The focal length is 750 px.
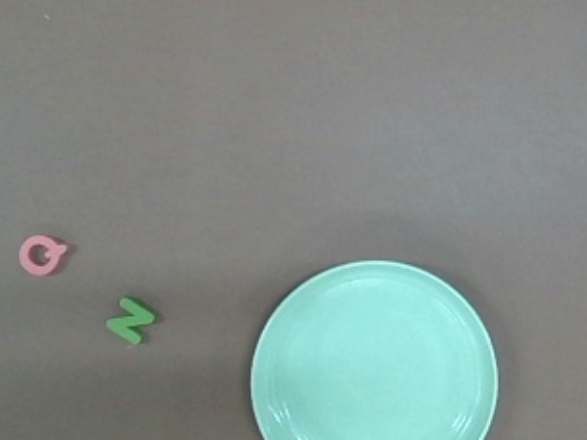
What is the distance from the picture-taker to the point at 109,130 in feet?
2.103

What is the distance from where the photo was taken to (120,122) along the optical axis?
2.100ft

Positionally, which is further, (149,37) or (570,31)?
(149,37)

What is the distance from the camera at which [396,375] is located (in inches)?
24.13

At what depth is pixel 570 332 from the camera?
60.1 cm

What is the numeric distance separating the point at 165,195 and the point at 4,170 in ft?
0.436

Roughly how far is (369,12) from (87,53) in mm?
234

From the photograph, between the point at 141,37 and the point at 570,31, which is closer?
the point at 570,31

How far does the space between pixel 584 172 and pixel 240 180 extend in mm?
286

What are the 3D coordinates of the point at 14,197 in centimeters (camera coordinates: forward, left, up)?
(65.1, 22.6, 1.8)

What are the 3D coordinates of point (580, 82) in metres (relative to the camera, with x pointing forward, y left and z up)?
(0.596, -0.239, 0.116)

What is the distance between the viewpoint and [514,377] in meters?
0.607

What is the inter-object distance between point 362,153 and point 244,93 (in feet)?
0.357

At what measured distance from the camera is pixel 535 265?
60.3cm

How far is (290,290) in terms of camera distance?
0.627 metres

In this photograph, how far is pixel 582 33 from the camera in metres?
0.595

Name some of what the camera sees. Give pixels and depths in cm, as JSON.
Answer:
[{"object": "mint green plate", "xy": [375, 381], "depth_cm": 61.5}]
